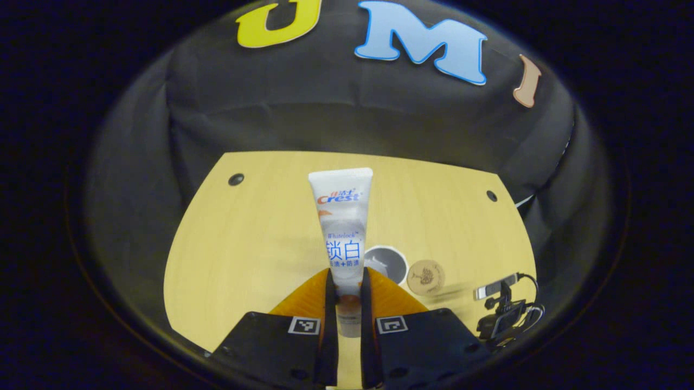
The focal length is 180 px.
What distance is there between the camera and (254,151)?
0.628 metres

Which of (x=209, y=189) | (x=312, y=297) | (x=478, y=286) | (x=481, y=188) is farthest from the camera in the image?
(x=481, y=188)

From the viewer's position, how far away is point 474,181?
1.930ft

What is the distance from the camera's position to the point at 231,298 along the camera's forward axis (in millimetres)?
271

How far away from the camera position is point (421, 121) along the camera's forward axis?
1.681 feet

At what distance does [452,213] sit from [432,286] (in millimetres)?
267

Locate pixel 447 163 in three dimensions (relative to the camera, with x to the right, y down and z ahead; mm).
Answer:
(435, -173, 651)

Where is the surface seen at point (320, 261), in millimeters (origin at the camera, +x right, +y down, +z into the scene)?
(-61, 162, 366)

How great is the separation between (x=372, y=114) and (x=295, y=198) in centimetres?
39.9

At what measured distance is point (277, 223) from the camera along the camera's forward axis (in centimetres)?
42.3

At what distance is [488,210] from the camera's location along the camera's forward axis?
0.487 m

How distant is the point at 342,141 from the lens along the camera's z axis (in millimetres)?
619

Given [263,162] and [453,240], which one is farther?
[263,162]

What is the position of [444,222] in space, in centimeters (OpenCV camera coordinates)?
(28.9, 8.3, 45.0)

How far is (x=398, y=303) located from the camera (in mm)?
84

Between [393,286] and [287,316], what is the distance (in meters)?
0.077

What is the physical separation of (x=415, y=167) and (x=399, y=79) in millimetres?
367

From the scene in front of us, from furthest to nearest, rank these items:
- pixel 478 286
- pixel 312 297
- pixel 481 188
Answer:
pixel 481 188 → pixel 478 286 → pixel 312 297

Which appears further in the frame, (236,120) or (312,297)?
(236,120)

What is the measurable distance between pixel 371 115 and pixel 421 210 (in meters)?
0.388

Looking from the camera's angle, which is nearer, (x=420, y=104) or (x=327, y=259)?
(x=327, y=259)

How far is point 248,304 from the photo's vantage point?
0.891 feet

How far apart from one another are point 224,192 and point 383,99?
24.59 inches
